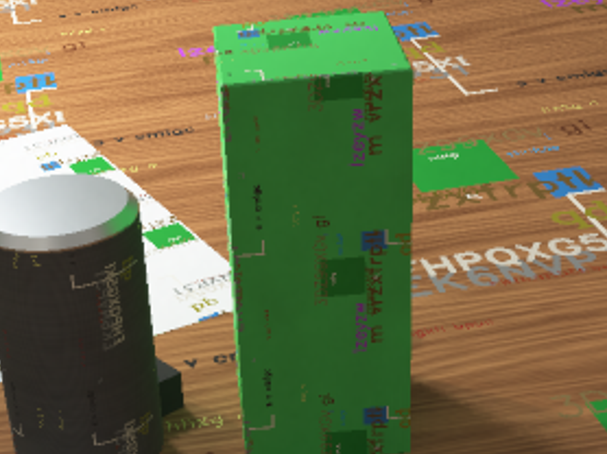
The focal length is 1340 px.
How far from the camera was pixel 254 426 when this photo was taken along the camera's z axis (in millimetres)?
563

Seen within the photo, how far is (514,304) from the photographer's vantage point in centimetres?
68.8

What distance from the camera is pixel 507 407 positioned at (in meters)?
0.607

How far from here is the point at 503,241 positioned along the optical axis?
751 millimetres

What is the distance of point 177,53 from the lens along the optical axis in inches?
41.65

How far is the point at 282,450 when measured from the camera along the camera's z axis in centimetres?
57.0

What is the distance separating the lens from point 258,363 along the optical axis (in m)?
0.549

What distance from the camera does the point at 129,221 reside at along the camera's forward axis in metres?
0.520
